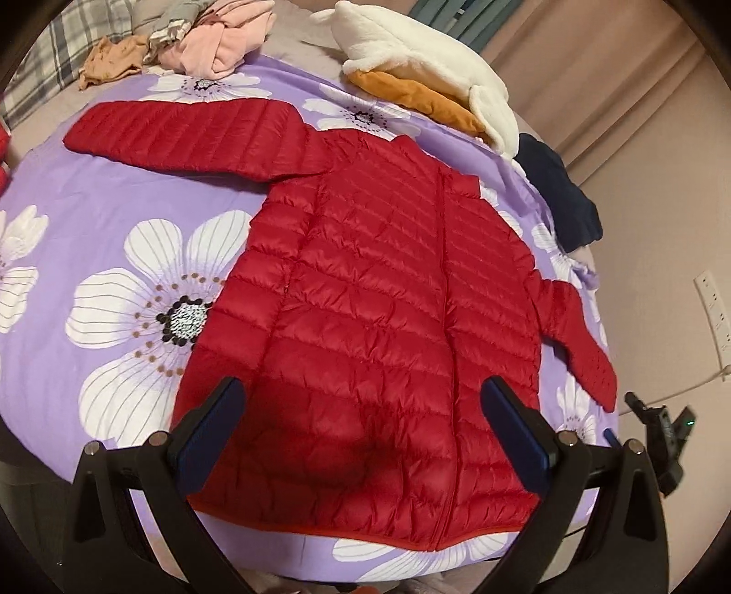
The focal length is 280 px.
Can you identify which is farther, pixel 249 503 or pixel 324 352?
pixel 324 352

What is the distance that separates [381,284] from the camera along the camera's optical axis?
26.6 centimetres

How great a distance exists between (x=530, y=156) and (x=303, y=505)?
807 mm

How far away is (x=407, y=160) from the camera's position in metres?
0.408

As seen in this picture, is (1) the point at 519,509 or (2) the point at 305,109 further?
(2) the point at 305,109

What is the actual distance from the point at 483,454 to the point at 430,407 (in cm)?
8.2

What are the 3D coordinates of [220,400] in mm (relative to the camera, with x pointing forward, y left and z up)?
(86, 52, -36)

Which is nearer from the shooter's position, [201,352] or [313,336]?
[201,352]

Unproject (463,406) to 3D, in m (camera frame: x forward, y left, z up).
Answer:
(0.223, -0.085, -0.095)

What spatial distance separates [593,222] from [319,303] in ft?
2.516

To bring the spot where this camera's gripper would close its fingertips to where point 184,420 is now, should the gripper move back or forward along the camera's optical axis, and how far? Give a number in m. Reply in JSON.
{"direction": "back", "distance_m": 0.059}

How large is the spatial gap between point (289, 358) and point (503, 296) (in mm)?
295

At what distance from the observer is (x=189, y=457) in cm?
6.0

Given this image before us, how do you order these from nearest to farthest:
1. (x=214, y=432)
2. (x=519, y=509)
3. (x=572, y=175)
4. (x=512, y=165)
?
(x=214, y=432), (x=519, y=509), (x=512, y=165), (x=572, y=175)

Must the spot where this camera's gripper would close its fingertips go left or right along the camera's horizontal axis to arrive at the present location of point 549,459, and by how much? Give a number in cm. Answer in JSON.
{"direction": "right", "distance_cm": 5.2}

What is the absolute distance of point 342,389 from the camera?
20.3cm

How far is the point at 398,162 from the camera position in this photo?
40.2cm

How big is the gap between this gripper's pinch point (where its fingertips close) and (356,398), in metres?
0.083

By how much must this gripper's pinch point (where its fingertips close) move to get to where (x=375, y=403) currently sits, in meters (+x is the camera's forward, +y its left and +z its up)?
(0.075, -0.008, -0.045)

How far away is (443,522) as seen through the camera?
6.30 inches

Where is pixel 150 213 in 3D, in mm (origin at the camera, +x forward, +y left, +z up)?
(217, 224, 89)

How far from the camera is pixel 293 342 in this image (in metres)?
0.210

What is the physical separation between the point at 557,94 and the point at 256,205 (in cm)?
148.2

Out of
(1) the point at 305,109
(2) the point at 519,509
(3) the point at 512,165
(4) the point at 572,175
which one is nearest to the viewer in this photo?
(2) the point at 519,509

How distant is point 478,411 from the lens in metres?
0.235

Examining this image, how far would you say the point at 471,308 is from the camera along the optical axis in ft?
1.032

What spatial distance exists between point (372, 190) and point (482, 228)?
8.29 inches
